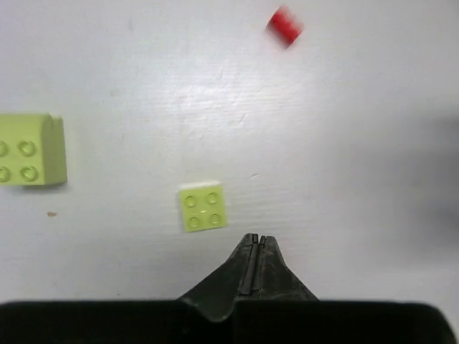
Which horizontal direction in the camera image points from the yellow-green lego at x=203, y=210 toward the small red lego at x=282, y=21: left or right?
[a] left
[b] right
b
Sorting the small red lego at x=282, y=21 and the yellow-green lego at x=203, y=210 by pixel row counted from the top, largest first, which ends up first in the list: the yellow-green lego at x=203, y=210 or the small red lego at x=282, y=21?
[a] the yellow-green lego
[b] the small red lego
a
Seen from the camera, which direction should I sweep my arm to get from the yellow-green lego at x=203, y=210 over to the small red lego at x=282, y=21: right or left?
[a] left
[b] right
b
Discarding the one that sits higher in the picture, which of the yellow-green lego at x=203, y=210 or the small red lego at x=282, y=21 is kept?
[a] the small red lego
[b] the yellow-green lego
b
